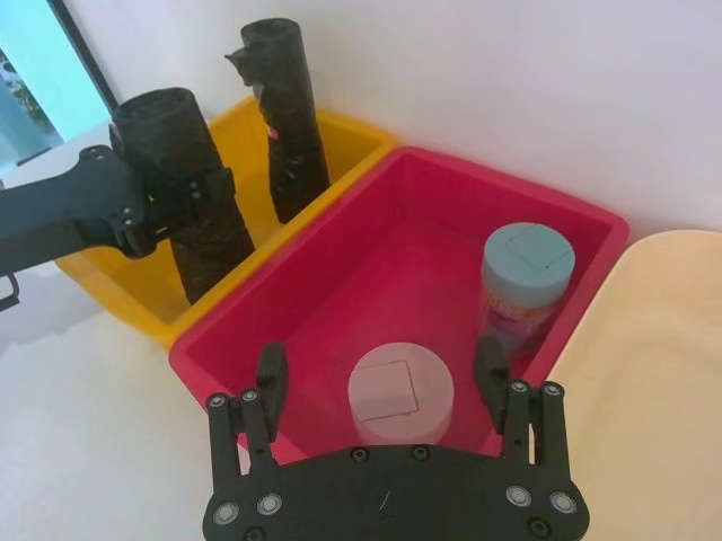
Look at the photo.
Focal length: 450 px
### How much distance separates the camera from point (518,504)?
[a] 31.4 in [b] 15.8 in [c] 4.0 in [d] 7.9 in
[c] 4.0 in

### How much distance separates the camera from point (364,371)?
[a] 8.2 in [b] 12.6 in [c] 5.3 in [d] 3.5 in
[a] 8.2 in

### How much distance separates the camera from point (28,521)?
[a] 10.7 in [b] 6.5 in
[a] 10.7 in

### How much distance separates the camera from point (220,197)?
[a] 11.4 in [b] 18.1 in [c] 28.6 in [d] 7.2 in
[a] 11.4 in

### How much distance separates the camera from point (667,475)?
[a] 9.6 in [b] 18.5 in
[a] 9.6 in

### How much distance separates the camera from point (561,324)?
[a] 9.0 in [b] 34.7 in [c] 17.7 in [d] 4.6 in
[a] 9.0 in

